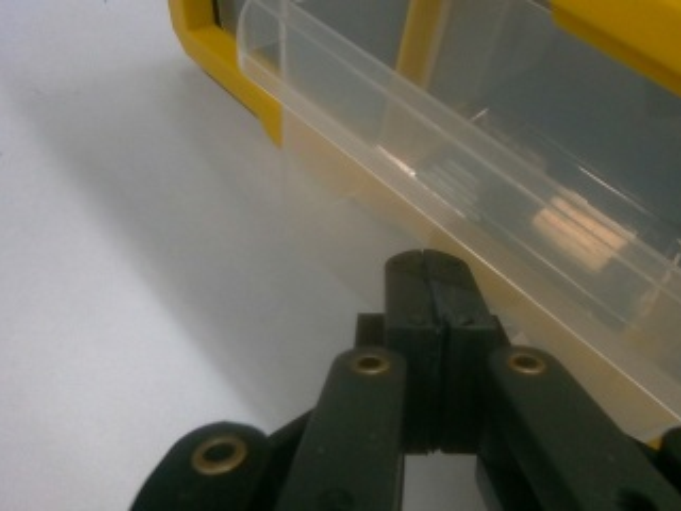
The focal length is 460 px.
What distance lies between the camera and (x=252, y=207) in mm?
201

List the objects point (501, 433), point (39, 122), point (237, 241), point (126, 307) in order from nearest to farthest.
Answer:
point (501, 433), point (126, 307), point (237, 241), point (39, 122)

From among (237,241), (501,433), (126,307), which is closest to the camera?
(501,433)

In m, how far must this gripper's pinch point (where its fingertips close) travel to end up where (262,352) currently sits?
0.075

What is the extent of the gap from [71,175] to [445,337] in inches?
7.30

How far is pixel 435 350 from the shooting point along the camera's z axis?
77 millimetres

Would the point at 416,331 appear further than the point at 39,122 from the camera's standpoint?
No

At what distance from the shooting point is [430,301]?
84 mm

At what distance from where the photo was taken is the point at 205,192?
0.203m

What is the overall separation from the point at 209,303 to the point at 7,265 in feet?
0.236

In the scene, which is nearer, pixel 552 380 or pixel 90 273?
pixel 552 380

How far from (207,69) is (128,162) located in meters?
0.064

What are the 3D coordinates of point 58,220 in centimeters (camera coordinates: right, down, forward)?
(-10.8, -1.4, 18.7)

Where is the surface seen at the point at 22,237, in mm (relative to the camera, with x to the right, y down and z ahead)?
(-117, -7, 181)

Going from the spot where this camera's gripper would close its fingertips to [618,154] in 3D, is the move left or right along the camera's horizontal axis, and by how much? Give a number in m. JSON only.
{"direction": "right", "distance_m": 0.104}

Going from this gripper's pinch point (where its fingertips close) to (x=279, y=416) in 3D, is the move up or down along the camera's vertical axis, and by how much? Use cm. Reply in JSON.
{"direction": "down", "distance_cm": 4.5}

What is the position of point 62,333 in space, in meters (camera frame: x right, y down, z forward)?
(-0.091, 0.026, 0.161)

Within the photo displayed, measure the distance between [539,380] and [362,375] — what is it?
0.025m

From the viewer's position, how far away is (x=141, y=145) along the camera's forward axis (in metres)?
0.216

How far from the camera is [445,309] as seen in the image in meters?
0.079

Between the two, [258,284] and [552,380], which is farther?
[258,284]

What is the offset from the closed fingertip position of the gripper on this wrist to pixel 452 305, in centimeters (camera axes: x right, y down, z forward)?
(0.1, 0.2, -3.1)

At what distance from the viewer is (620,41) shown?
98 mm

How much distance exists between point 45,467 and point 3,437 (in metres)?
0.016

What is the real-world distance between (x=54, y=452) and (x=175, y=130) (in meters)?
0.143

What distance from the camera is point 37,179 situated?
0.198 meters

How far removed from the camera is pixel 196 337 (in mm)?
165
